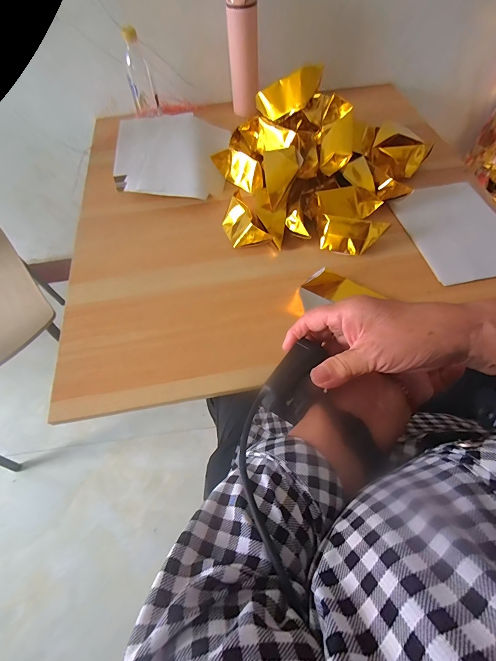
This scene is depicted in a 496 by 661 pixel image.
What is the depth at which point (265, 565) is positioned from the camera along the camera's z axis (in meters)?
0.176

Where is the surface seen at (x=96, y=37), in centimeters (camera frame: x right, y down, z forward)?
(-30.9, -59.8, 64.6)

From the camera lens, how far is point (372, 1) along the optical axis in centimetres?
69.9

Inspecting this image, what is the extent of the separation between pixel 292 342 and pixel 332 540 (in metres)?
0.159

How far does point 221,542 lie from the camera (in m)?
0.192

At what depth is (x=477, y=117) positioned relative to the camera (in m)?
0.892

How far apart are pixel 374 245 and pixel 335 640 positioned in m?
0.514

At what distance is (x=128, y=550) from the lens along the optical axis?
2.464ft

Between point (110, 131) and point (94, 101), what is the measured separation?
90 millimetres

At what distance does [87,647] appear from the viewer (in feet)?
2.098

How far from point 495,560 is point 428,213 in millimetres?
575

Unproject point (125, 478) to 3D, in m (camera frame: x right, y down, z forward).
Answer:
(-0.318, 0.385, 0.825)

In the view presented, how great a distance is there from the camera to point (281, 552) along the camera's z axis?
188mm

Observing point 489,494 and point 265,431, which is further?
point 265,431

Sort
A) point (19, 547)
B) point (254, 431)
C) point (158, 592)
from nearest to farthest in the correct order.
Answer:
point (158, 592) → point (254, 431) → point (19, 547)

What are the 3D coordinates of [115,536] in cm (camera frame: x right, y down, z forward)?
(-31.9, 49.8, 76.4)

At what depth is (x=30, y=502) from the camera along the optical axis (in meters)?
0.778

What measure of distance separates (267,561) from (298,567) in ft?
0.080

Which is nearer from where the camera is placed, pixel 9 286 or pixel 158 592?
pixel 158 592

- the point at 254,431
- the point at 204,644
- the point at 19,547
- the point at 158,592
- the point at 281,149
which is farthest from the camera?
the point at 19,547

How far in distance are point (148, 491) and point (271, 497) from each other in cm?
73.5

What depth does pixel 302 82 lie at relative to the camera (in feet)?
1.744

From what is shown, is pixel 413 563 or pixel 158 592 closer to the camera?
pixel 413 563
